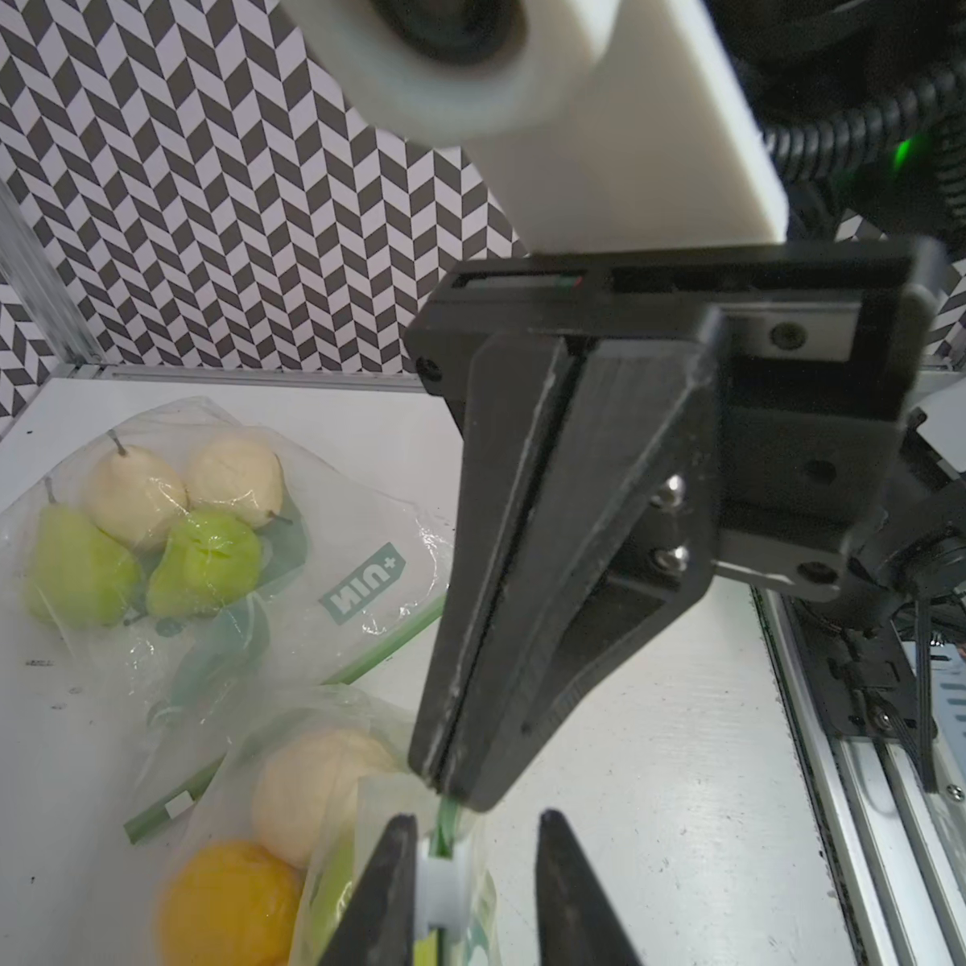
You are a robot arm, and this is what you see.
width of the green pear at <84, 571>: 7.4 cm.
